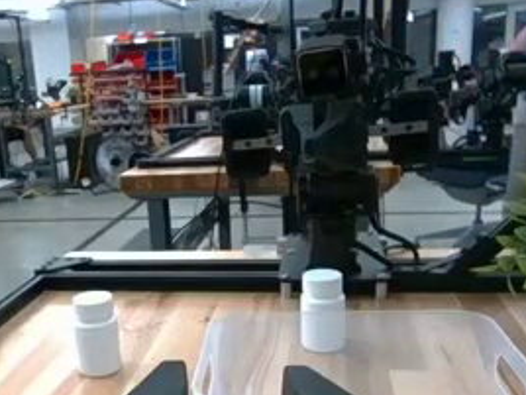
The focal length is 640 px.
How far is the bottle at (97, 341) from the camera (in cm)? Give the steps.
Physical size ≈ 8.0 cm
Edge pixels: (93, 291), (100, 375)
Size in pixels = √((100 − 93)² + (375 − 291)²) = 84 px
Depth = focal length × physical size ÷ size in pixels = 640 × 8.0 ÷ 84 = 61.0 cm
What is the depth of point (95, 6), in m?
4.747
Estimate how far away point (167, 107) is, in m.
4.294
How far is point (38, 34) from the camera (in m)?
4.865
